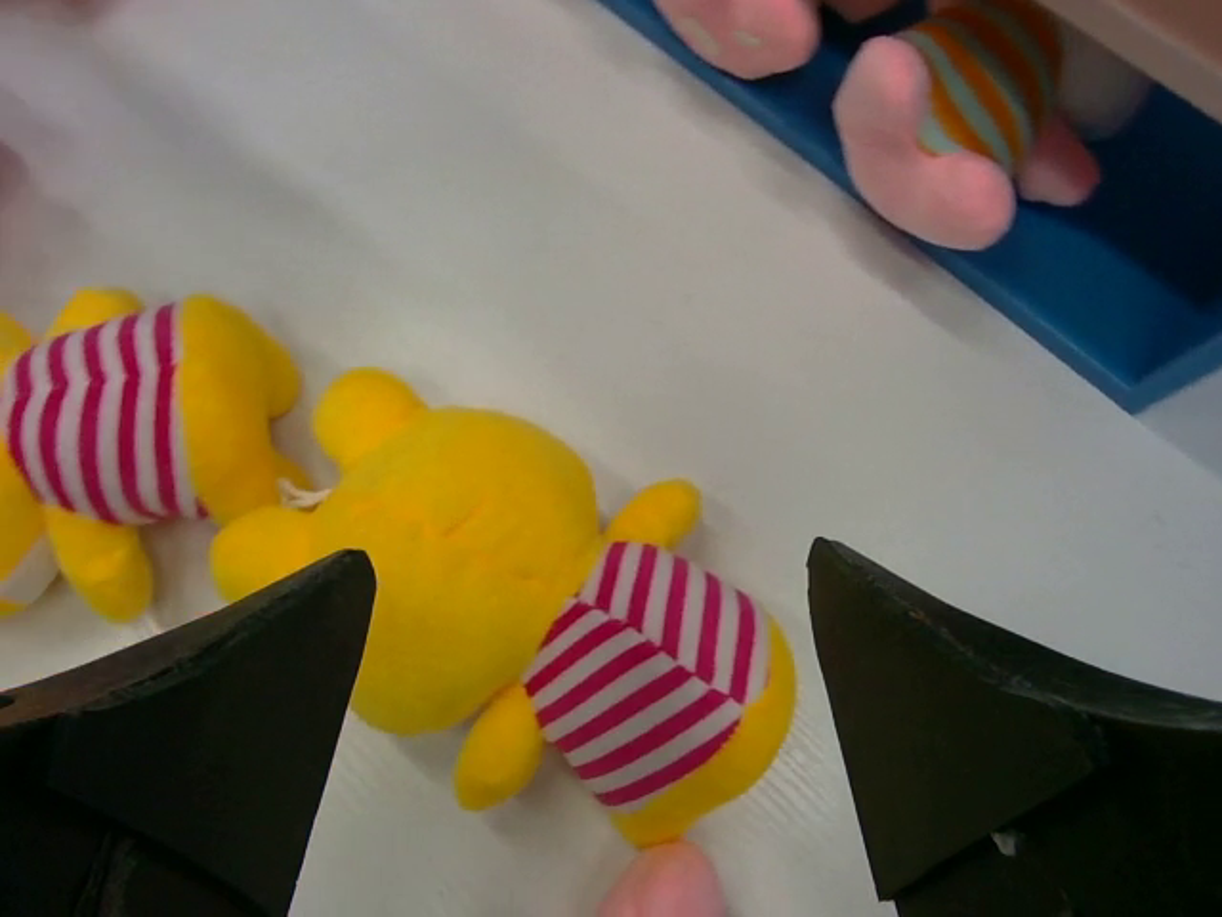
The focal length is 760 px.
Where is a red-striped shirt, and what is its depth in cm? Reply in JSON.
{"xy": [642, 679], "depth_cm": 23.2}
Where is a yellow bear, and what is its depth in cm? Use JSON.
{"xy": [554, 629], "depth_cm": 24.2}
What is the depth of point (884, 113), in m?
0.306
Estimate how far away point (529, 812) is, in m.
0.290
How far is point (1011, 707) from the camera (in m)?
0.072
